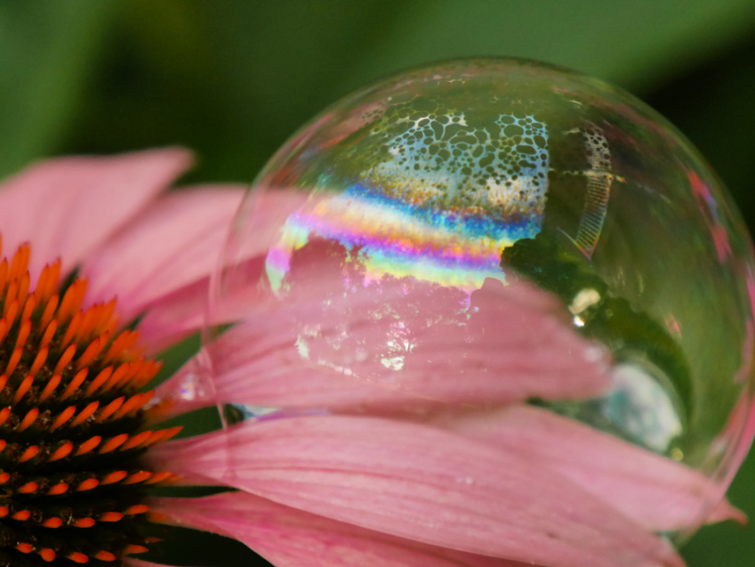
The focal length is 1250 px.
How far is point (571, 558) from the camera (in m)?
0.088
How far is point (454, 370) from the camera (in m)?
0.091
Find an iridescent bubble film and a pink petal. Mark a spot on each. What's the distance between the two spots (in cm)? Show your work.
Iridescent bubble film: pixel (506, 264), depth ≈ 8.8 cm
Pink petal: pixel (429, 492), depth ≈ 9.2 cm
Difference in the image plane ≈ 1.7 cm
Depth difference = 9.2 - 8.8 = 0.4 cm
Total distance = √(difference in the image plane² + depth difference²) = √(1.7² + 0.4²) = 1.7 cm
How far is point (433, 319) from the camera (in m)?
0.089
